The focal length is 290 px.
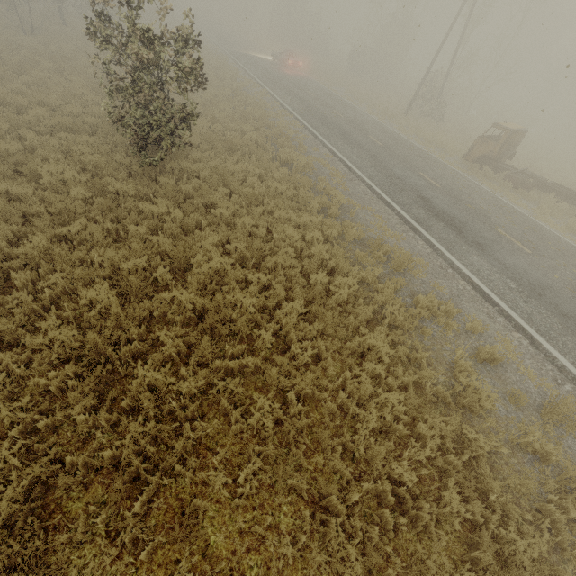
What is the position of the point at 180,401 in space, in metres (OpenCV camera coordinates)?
(-1.86, 1.96, 4.97)

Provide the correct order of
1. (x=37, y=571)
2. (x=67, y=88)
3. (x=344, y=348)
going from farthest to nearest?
1. (x=67, y=88)
2. (x=344, y=348)
3. (x=37, y=571)

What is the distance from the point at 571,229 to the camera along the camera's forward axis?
1352 centimetres

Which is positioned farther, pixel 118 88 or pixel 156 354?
pixel 118 88

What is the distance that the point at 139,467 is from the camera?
3.94 m

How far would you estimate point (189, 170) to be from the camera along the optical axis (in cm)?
1017

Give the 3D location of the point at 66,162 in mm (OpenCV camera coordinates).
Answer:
(-6867, -3886, 8914)

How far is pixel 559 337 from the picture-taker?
7539 mm

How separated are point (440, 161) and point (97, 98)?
18.3 meters

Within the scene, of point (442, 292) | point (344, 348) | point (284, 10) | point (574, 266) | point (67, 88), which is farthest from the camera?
point (284, 10)

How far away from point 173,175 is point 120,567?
1012 centimetres

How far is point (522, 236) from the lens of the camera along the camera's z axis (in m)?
11.4

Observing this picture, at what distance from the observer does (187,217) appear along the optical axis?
816 centimetres

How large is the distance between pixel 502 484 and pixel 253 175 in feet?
36.4

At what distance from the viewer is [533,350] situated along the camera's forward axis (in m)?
7.22

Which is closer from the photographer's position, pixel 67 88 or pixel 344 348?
pixel 344 348

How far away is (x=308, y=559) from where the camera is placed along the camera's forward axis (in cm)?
385

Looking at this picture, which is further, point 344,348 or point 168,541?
point 344,348
